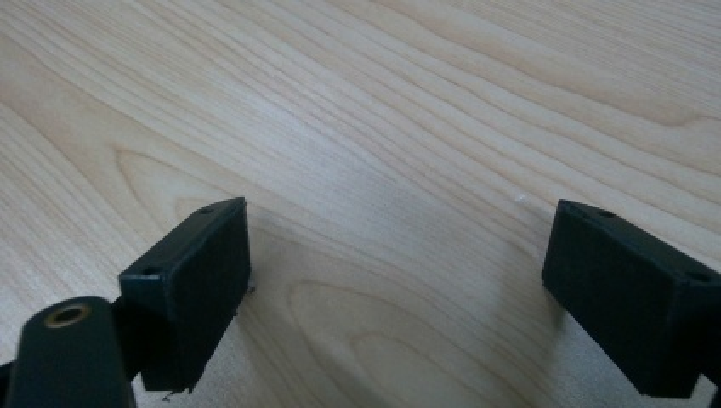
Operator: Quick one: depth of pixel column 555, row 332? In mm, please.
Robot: 94
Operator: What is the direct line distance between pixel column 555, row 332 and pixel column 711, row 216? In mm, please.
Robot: 64
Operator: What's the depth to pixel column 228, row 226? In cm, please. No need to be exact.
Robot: 8
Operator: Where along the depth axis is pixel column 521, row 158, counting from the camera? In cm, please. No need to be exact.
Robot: 12
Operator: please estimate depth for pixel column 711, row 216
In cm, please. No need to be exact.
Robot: 11
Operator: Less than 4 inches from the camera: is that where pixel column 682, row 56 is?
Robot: No
